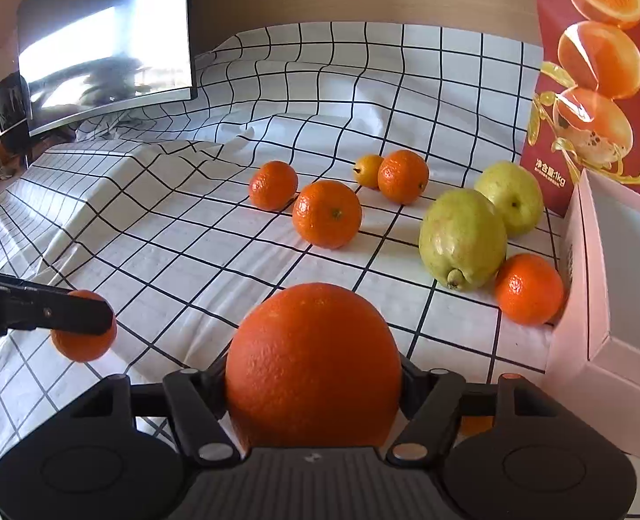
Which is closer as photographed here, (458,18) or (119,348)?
(119,348)

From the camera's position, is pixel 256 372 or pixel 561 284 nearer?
pixel 256 372

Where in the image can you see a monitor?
(106, 55)

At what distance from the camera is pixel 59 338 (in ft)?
0.42

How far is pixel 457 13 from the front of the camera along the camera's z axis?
0.27 metres

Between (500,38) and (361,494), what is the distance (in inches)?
16.14

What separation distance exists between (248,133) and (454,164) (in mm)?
247

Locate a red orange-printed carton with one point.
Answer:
[596,69]

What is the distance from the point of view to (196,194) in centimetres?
33.0

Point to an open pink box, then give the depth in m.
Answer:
(583,325), 0.117 m

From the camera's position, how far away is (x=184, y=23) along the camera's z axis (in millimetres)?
284

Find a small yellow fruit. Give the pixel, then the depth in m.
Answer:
[369,171], 0.294 m

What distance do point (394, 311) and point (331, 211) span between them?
0.252 feet

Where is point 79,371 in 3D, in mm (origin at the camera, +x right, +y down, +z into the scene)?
(-158, 72, 165)

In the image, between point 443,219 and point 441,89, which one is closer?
point 443,219

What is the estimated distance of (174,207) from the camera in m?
0.32

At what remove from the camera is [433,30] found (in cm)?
29.5

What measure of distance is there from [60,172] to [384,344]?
53.5cm

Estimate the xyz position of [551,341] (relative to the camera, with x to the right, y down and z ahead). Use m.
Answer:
(0.144, 0.049, 0.163)

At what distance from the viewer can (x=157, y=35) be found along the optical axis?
0.31 meters

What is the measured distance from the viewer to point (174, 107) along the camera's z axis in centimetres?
46.3
